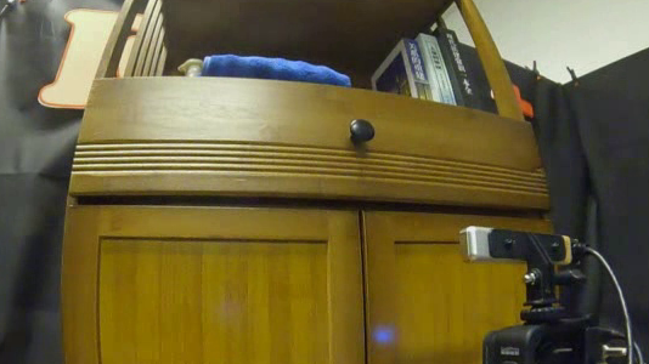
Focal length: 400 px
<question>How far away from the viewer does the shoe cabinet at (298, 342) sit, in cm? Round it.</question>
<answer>30 cm.</answer>
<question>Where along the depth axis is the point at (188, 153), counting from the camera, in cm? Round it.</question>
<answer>33 cm.</answer>
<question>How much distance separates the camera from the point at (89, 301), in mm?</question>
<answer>257 mm.</answer>
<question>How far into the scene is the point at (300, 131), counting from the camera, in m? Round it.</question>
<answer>0.38 m.</answer>
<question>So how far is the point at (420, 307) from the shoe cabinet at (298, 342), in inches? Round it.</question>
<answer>5 in.</answer>
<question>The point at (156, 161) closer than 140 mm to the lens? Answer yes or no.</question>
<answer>No.</answer>
